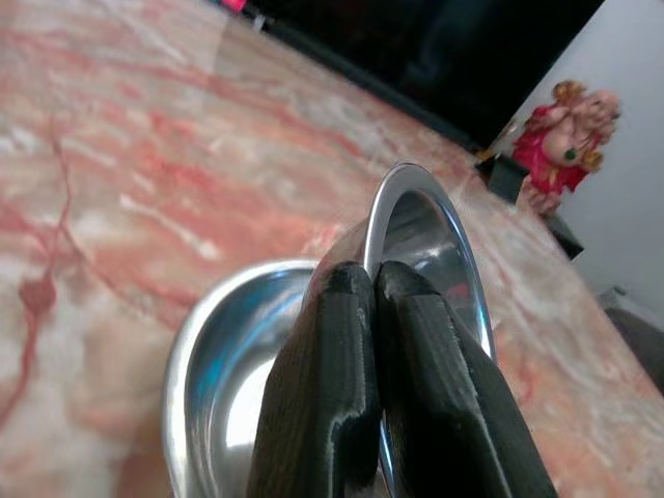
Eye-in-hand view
* **the spot at pixel column 112, row 46 depth:** 0.419 m
* **d(the spot at pixel column 59, row 263, the spot at pixel column 396, row 295):** 0.194 m
* **the spot at pixel column 218, row 430 depth from viewpoint:** 0.171 m
* **the spot at pixel column 256, row 206 z-depth:** 0.328 m
* **the spot at pixel column 59, row 263 depth (from camera):** 0.205 m
* **depth reading for the spot at pixel column 421, row 256:** 0.185 m
